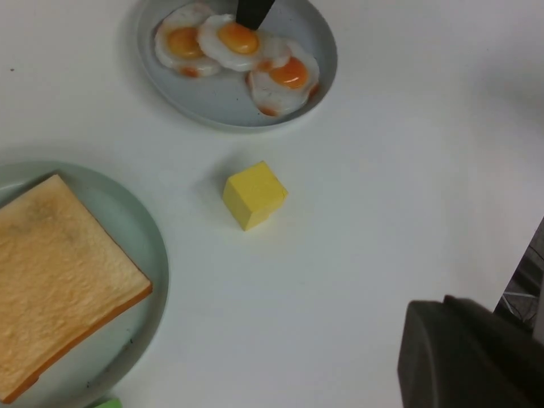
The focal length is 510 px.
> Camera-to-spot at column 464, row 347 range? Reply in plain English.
It's roughly 9.7cm from the lens.
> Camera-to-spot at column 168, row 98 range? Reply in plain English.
It's roughly 43.8cm from the lens.
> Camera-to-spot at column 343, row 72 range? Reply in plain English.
It's roughly 50.6cm from the lens.
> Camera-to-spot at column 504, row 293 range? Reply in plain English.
It's roughly 44.3cm from the lens.
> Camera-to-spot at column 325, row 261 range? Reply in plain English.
It's roughly 41.1cm from the lens.
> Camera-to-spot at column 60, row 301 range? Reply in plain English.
It's roughly 33.2cm from the lens.
